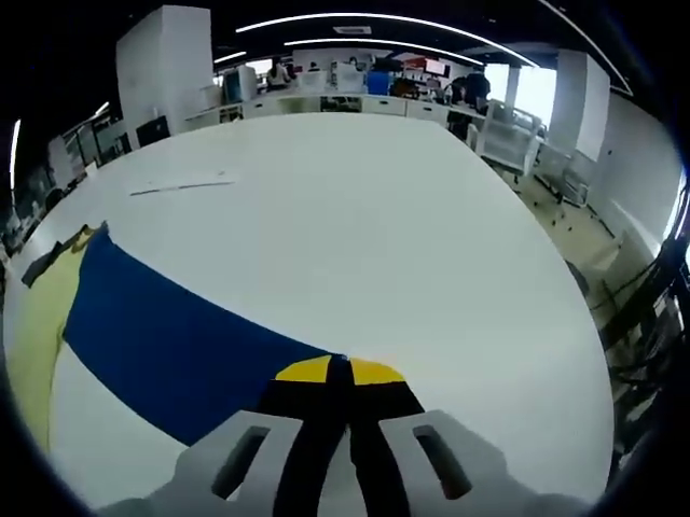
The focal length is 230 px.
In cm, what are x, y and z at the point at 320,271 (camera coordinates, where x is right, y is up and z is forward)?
(-1.5, -0.9, 17.0)

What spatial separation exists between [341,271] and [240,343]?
0.287 feet

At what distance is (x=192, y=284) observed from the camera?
0.523 feet

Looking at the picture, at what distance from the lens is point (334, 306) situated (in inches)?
5.84

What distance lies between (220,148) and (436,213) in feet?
1.639

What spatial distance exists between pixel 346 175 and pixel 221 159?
27.1 centimetres

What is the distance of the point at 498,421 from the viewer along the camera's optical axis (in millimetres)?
83

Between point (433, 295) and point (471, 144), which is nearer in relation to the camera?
point (433, 295)

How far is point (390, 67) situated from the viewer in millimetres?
3870

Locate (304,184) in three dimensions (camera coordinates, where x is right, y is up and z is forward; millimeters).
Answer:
(-45, 94, 273)

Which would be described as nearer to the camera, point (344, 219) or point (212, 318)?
point (212, 318)

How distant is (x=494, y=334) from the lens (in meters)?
0.126

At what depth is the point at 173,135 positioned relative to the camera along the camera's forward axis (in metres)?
1.870

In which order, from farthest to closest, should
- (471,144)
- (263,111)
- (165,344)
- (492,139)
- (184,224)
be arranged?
1. (263,111)
2. (471,144)
3. (492,139)
4. (184,224)
5. (165,344)

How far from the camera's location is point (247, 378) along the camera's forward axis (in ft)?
0.355

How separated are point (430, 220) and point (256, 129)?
0.586 metres

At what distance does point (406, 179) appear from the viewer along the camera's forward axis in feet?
0.944
